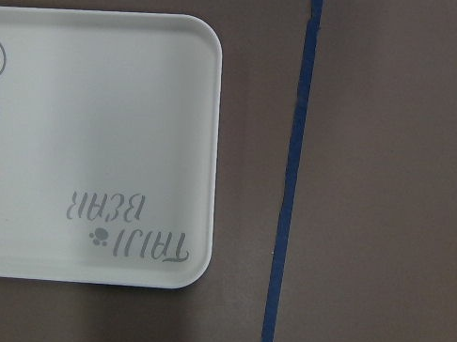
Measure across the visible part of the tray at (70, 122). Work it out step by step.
Physical size ≈ 22.5 cm
Edge pixels: (61, 280), (73, 10)
Size in pixels = √((73 - 61)² + (280 - 10)²) = 270 px
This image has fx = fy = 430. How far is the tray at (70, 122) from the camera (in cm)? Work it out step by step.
Depth = focal length · physical size / size in pixels = 430 · 22.5 / 270 = 35.8 cm
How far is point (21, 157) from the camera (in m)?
0.367
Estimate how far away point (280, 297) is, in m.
0.364
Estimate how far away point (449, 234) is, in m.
0.360
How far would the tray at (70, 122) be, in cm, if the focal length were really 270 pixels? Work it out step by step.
Depth = focal length · physical size / size in pixels = 270 · 22.5 / 270 = 22.5 cm
